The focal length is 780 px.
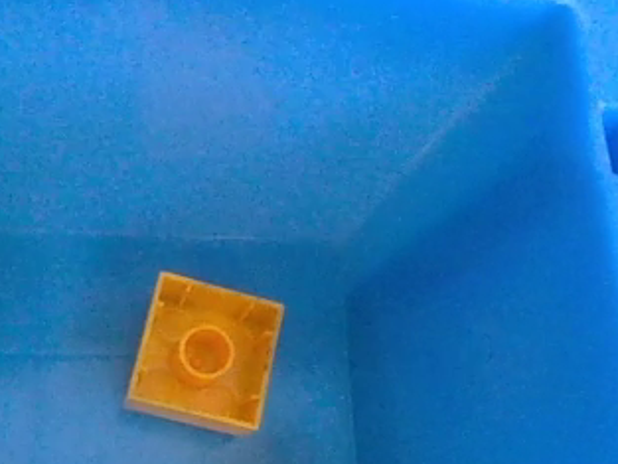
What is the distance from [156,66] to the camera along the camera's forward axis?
0.440 feet

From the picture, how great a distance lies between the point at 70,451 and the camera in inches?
7.24

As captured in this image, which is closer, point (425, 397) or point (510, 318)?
point (510, 318)

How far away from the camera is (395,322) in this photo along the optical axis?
19.0 centimetres

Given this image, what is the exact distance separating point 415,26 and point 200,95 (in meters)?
0.040

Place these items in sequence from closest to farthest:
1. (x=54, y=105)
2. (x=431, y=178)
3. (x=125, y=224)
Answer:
(x=54, y=105)
(x=431, y=178)
(x=125, y=224)

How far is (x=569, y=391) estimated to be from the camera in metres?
0.127

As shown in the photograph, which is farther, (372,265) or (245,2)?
(372,265)

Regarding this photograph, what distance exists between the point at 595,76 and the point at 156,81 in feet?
0.239

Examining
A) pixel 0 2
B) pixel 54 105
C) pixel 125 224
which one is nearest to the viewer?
pixel 0 2

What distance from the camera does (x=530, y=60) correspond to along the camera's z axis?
0.459ft

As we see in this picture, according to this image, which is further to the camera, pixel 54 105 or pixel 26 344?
pixel 26 344

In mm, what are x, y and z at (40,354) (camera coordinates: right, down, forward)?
(-68, 31, 189)

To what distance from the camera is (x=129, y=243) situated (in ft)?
0.660

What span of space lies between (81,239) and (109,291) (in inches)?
0.59

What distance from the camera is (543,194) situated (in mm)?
137

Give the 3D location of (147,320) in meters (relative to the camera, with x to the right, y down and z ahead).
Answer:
(-0.040, 0.022, 0.189)

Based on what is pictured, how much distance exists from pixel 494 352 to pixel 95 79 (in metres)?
0.089

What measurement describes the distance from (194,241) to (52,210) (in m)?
0.040

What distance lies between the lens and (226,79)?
14.0 centimetres

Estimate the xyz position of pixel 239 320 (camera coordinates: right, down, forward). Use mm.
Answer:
(-18, 23, 195)

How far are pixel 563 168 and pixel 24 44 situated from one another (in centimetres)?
9.1

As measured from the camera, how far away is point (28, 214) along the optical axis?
0.598 ft
